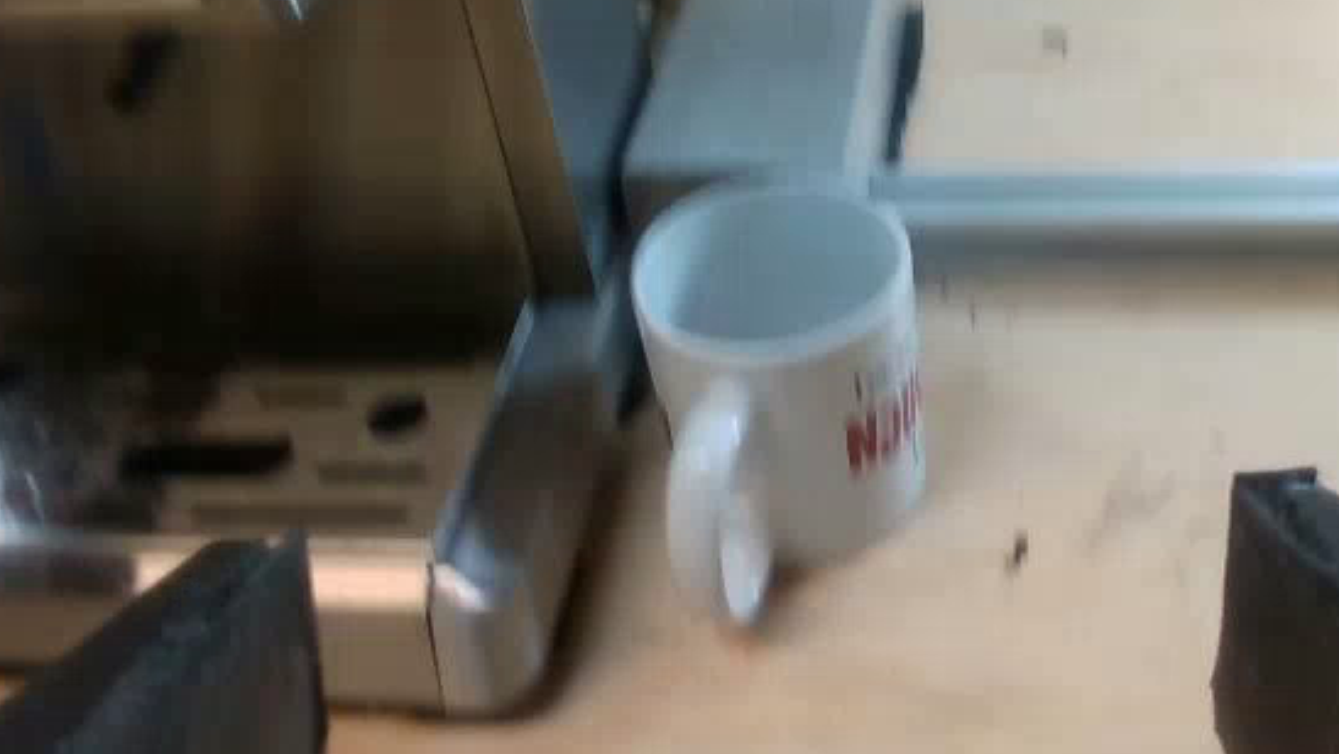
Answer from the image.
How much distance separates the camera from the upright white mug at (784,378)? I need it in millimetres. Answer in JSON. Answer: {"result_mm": 397}
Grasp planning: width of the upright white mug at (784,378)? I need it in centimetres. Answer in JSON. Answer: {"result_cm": 7.4}
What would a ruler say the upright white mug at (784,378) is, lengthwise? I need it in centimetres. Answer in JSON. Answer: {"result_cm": 11.5}
